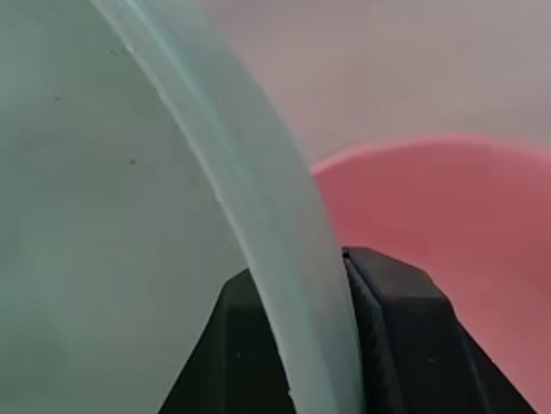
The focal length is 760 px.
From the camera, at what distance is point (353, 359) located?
69 millimetres

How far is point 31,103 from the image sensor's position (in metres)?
0.11

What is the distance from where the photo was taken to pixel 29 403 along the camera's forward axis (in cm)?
13.1

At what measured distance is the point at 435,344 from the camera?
0.07 metres

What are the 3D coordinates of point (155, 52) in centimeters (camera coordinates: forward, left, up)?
(5.6, 0.9, 1.2)

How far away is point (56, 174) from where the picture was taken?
116mm

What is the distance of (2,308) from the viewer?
5.02 inches

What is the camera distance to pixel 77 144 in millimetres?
112

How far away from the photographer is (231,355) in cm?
6.6

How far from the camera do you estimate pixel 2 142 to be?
11.8 centimetres

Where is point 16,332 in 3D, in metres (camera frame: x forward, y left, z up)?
(0.128, 0.045, -0.022)
